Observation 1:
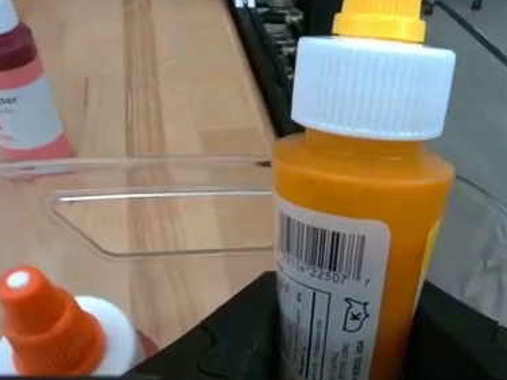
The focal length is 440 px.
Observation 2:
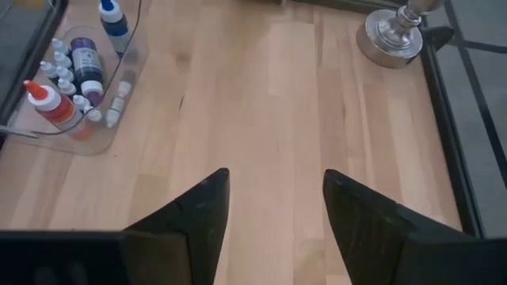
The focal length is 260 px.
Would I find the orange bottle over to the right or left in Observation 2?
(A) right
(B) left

(B) left

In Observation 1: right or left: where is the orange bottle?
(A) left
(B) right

(B) right

